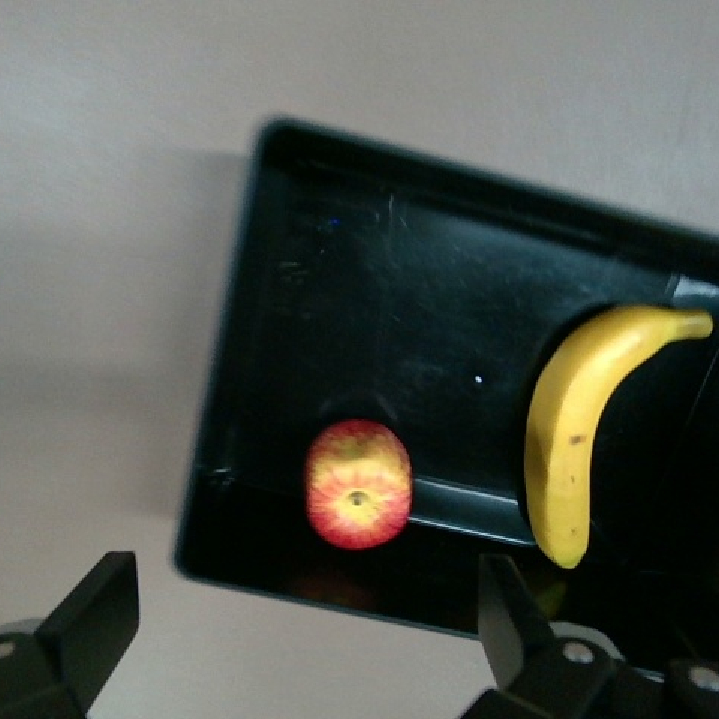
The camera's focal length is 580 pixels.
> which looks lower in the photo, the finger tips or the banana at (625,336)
the finger tips
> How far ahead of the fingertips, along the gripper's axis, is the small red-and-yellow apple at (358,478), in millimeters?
around 171 mm
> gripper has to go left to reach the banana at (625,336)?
nope
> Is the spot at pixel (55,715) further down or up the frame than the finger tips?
down
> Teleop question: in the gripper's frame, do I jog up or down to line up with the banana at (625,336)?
up
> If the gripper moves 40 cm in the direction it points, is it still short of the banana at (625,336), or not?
nope
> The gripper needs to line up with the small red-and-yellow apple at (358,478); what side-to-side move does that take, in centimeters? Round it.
right by 2 cm
